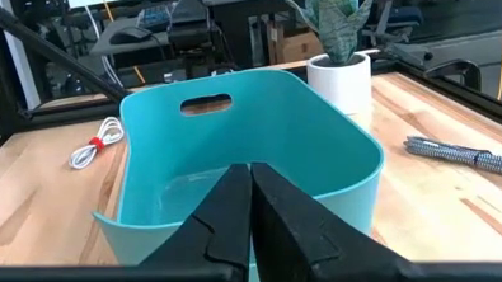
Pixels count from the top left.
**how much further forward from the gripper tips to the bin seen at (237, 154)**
0.340 metres along the approach axis.

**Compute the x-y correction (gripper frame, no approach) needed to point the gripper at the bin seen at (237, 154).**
It's 0.017 metres right and 0.166 metres down in the gripper's frame.

